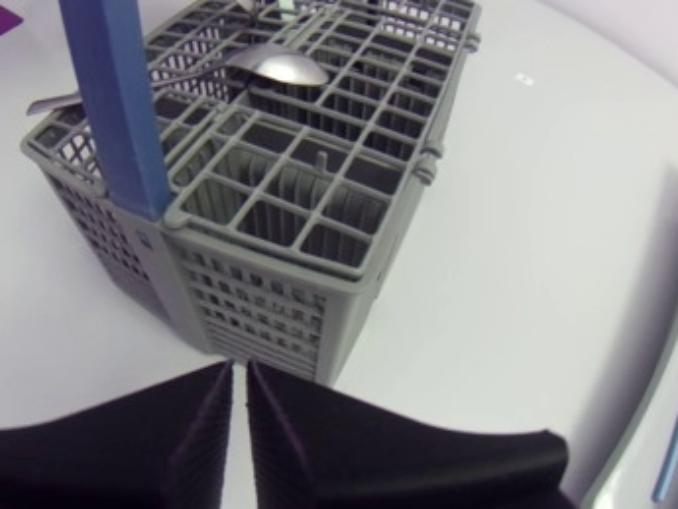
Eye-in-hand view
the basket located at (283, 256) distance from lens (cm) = 13
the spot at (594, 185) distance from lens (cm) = 33
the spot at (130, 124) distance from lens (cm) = 11
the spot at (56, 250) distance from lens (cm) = 25
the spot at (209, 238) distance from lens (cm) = 14
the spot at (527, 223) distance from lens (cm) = 30
